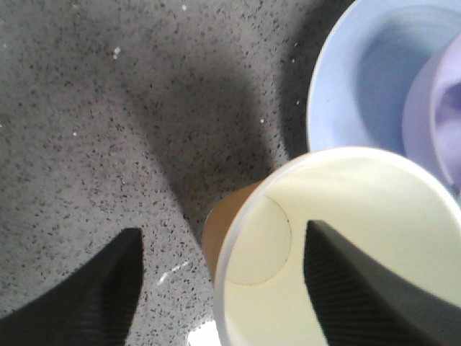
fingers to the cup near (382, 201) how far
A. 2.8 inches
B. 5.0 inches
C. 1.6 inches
A
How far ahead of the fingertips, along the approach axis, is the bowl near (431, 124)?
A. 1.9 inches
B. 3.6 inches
B
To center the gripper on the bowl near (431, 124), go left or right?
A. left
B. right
B
